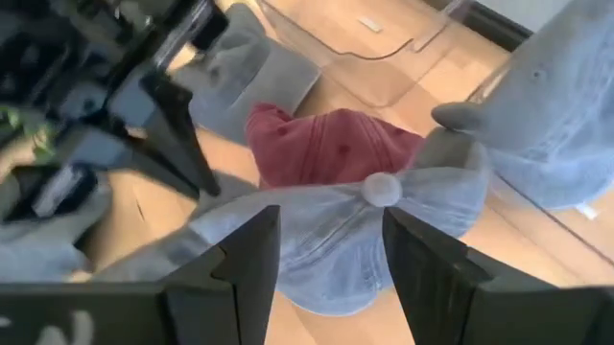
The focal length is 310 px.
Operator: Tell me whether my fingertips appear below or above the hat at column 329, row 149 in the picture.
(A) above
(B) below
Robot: B
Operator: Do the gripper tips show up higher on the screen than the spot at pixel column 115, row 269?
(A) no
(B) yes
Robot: B
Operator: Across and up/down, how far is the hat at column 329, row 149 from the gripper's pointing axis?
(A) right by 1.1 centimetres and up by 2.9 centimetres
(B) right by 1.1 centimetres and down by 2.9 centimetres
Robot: B
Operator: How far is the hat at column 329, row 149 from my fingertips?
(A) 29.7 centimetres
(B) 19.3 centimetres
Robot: B
